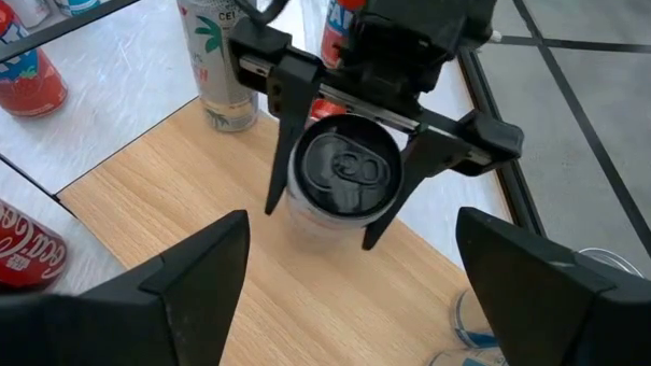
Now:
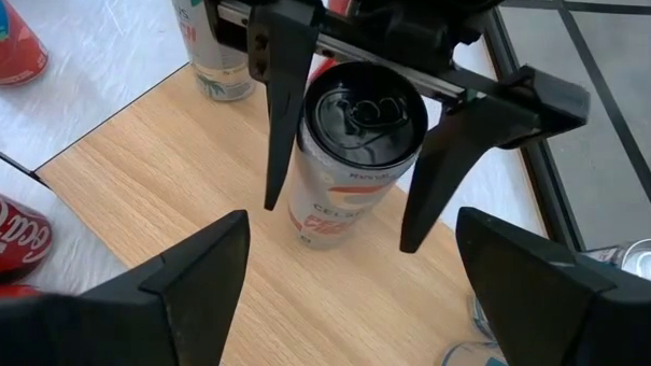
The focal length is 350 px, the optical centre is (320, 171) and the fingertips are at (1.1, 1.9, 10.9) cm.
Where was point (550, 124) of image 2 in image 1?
[495, 155]
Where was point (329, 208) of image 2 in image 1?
[321, 227]
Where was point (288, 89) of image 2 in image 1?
[292, 125]
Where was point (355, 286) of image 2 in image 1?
[347, 300]
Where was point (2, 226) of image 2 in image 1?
[28, 243]
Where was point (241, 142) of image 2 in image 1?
[244, 169]
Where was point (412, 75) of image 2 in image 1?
[386, 115]
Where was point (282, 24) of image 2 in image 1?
[290, 79]
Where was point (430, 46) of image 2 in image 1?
[393, 95]
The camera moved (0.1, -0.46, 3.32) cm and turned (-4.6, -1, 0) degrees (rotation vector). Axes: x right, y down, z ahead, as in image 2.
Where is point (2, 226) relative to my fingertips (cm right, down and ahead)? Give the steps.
Match in image 1: (28, 243)
Lens distortion: small
Without the rotation = (28, 243) rotated by (4.6, 1, 0) degrees = (42, 213)
Disparity in x = 42 − 2 = 40 px
Pixels from centre = 42 − 320 = -278 px
Depth = (focal length × move right − pixels from centre × move ahead) ÷ disparity = (350 × 0.1 − (-278) × 3.32) ÷ 40 = (35 − (-922.96)) ÷ 40 = 957.96 ÷ 40 = 23.9 cm
Right of the camera ≈ -22.0 cm
Down from the camera ≈ 3.8 cm
Offset = (right, down, depth) − fingertips = (-22.0, 3.8, 23.9) − (1.1, 1.9, 10.9) = (-23.1, 1.9, 13.0) cm
Would closing now pinch that exact spot? no
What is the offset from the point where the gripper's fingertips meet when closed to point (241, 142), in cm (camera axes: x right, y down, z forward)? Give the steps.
Match in image 1: (244, 169)
Lens distortion: small
Without the rotation = (244, 169) rotated by (4.6, 1, 0) degrees = (250, 141)
Disparity in x = 250 − 241 = 9 px, too small to triangulate
Depth ≈ 31.1 cm
Right of the camera = (x − centre x) × depth ÷ focal length = (241 − 320) × 31.1 ÷ 350 = -7.0 cm
Down from the camera = (y − centre y) × depth ÷ focal length = (142 − 171) × 31.1 ÷ 350 = -2.6 cm
Offset = (right, down, depth) − fingertips = (-7.0, -2.6, 31.1) − (1.1, 1.9, 10.9) = (-8.1, -4.5, 20.2) cm
Would closing now pinch that exact spot? no
